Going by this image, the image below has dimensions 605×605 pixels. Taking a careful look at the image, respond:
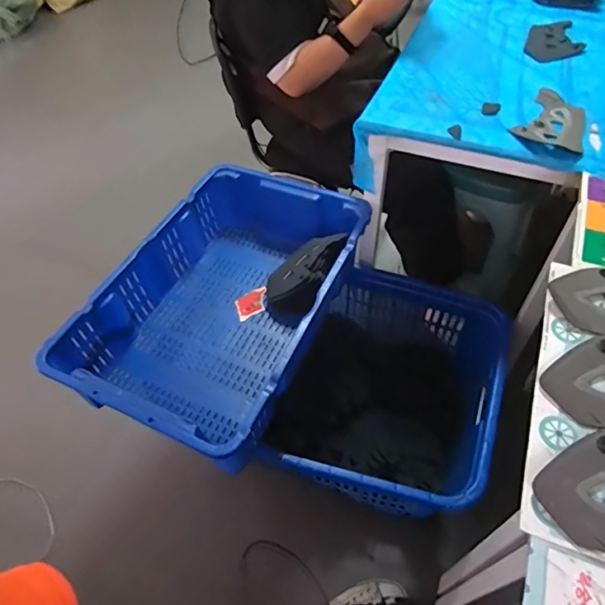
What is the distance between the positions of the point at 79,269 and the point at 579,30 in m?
1.72

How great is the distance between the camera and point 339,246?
1.05 m

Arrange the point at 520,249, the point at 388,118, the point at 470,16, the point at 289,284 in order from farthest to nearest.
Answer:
1. the point at 520,249
2. the point at 470,16
3. the point at 289,284
4. the point at 388,118

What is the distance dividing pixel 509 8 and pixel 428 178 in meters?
0.50

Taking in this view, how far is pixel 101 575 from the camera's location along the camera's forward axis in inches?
43.86

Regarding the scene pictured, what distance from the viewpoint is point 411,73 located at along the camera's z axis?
1.05m

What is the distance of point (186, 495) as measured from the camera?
1.17 meters

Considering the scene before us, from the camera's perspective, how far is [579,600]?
41.8 cm

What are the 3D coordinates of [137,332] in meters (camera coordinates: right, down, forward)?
(-0.381, 0.069, 1.080)

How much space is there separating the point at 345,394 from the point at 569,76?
0.88 meters

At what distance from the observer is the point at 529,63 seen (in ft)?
3.51

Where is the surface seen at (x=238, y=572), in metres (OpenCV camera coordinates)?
(-0.153, 0.641, 1.108)

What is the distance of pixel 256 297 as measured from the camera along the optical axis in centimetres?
112.6

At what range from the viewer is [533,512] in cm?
46.6

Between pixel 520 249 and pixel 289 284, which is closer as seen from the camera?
pixel 289 284

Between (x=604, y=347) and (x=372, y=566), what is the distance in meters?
0.82

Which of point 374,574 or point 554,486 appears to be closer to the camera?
point 554,486

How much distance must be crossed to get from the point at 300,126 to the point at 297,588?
117.7 cm

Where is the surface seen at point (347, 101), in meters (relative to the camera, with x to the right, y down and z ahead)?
(0.116, -0.526, 1.235)

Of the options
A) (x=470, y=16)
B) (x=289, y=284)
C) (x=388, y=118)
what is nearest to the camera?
(x=388, y=118)

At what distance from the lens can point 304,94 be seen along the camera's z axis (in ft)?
3.97

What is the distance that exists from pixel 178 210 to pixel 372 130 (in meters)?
0.47
